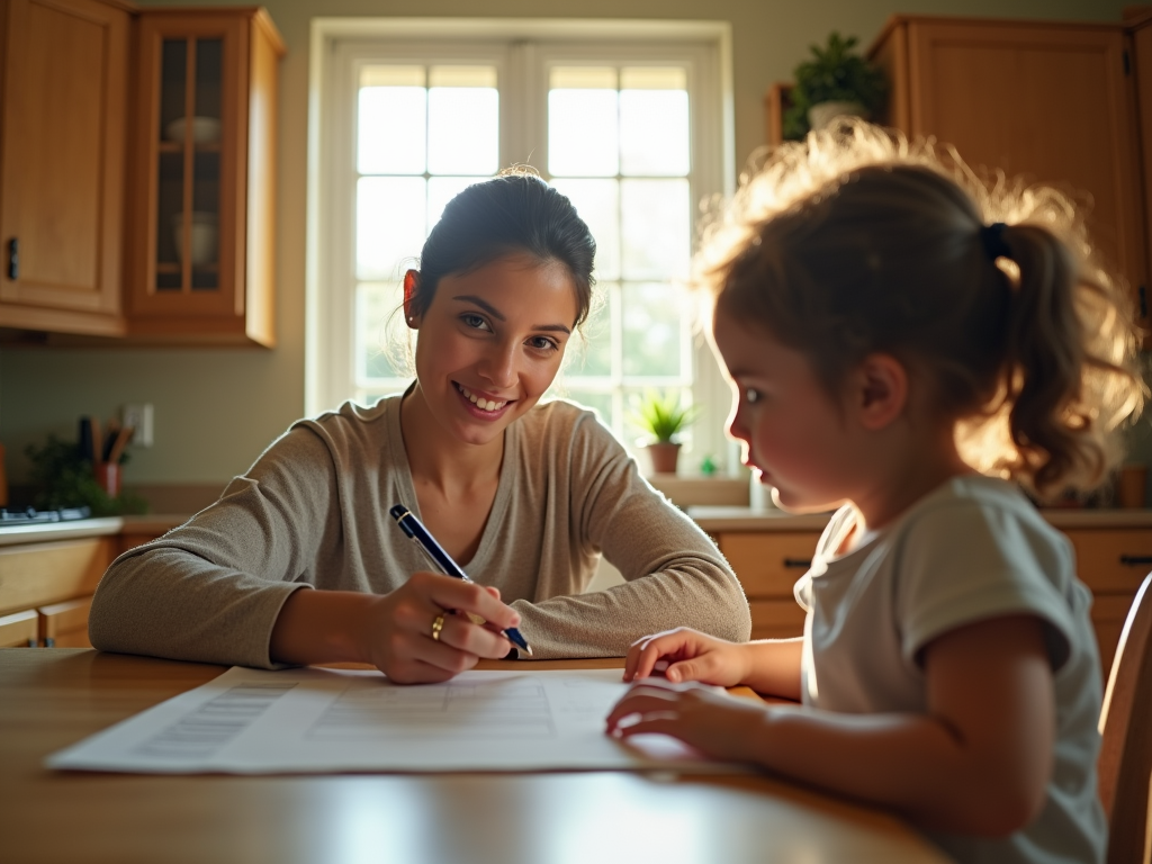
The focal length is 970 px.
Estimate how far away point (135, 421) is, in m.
3.115
